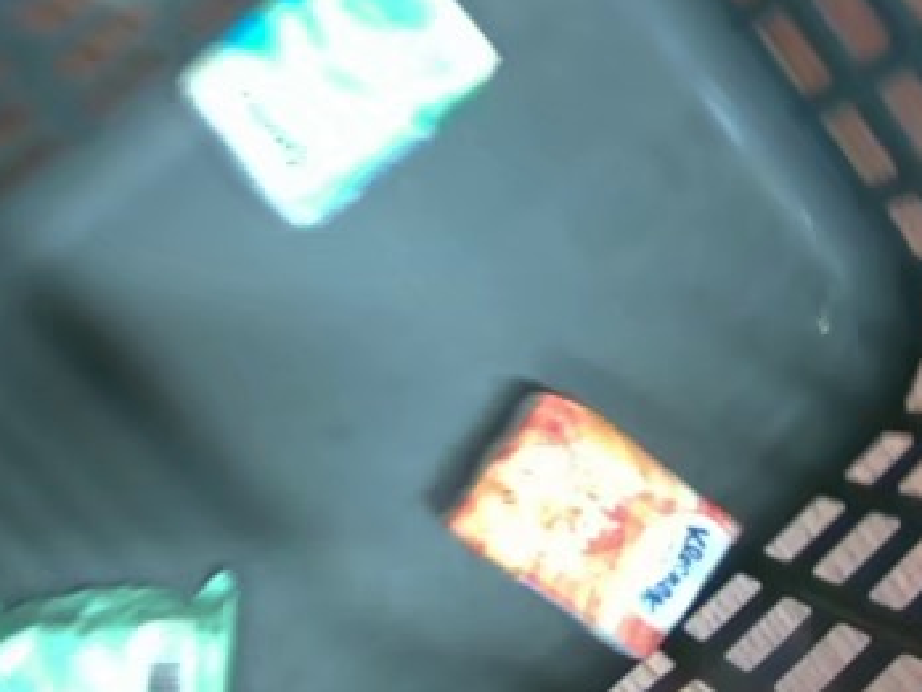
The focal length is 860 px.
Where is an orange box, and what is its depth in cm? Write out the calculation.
Pixel: (578, 510)
Opposite edges: (491, 452), (697, 593)
Size in the image = sqrt((697 - 491)^2 + (593 - 452)^2) = 250 px
Actual size ≈ 7.6 cm
Depth = focal length * actual size / size in the image = 860 * 7.6 / 250 = 26.1 cm
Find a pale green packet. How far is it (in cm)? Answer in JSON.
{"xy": [94, 661], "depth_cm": 25.3}
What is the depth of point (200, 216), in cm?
26.3
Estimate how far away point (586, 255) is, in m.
0.282
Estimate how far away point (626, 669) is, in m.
0.275
